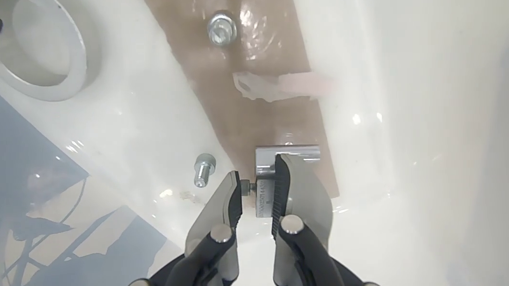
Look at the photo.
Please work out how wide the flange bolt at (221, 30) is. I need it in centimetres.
approx. 1.3 cm
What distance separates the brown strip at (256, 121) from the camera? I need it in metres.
approx. 0.131 m
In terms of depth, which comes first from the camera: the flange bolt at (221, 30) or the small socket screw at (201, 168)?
the flange bolt
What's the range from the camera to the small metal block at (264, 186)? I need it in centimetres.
approx. 12.9 cm
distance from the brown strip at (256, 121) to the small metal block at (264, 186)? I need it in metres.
approx. 0.037 m
